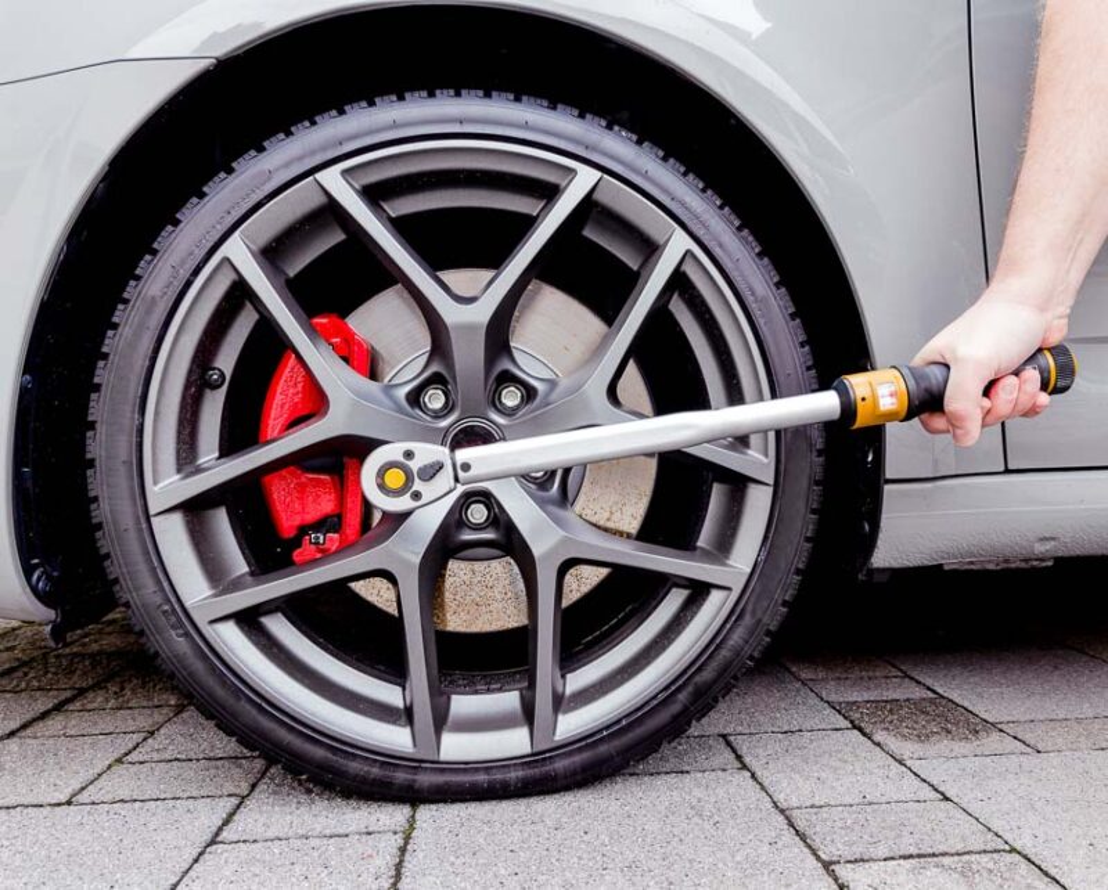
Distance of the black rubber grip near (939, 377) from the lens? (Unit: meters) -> Close to 1.082 m.
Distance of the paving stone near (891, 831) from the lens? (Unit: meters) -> Close to 1.046 m.
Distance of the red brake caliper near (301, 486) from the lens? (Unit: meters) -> Close to 1.220 m.
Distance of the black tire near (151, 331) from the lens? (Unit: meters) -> Close to 1.113 m.
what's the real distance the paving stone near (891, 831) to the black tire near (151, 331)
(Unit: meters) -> About 0.697 m, straight-line.
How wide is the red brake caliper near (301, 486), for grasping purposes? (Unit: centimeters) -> Somewhere near 9.0 cm.
